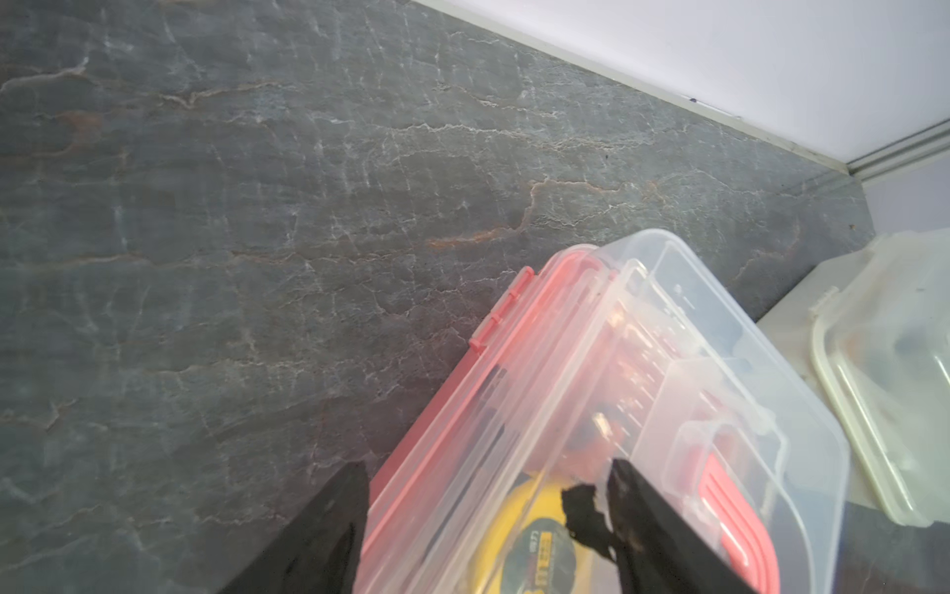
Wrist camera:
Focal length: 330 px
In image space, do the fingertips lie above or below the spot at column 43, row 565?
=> Above.
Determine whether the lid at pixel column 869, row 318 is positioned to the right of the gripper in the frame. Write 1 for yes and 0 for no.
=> 1
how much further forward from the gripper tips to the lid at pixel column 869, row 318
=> About 15.0 centimeters.
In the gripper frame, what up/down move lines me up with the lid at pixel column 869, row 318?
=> Down: 4.0 centimeters.
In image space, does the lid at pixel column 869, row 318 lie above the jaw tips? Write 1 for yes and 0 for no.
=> 1.
